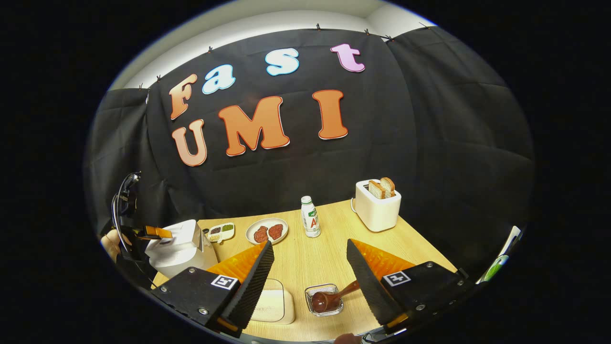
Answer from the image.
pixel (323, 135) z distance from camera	74.8 cm
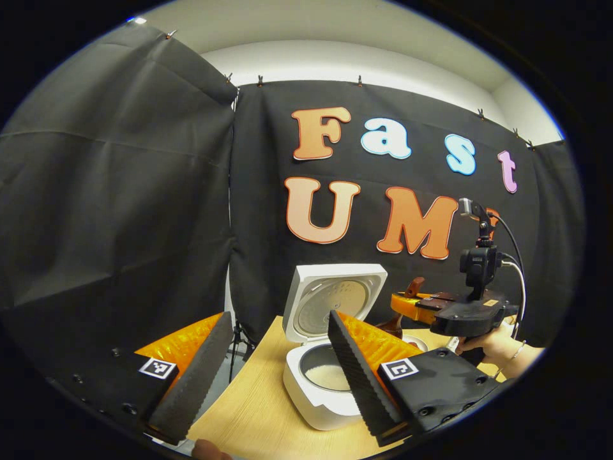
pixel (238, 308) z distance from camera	107.0 cm
